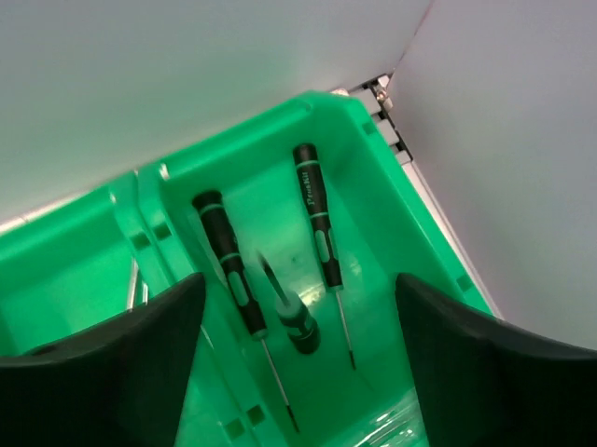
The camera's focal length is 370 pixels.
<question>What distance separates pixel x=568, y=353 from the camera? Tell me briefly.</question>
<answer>Pixel x=568, y=353 has a depth from the camera of 65 millimetres.</answer>
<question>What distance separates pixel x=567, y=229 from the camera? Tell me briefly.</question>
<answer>Pixel x=567, y=229 has a depth from the camera of 215 millimetres.</answer>
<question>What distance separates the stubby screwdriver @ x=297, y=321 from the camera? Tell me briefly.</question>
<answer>The stubby screwdriver @ x=297, y=321 has a depth from the camera of 212 millimetres.</answer>
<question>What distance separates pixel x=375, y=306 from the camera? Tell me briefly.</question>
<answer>Pixel x=375, y=306 has a depth from the camera of 244 millimetres.</answer>
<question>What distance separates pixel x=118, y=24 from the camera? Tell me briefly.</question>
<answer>Pixel x=118, y=24 has a depth from the camera of 147 millimetres.</answer>
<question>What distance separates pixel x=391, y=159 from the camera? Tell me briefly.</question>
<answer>Pixel x=391, y=159 has a depth from the camera of 184 millimetres.</answer>
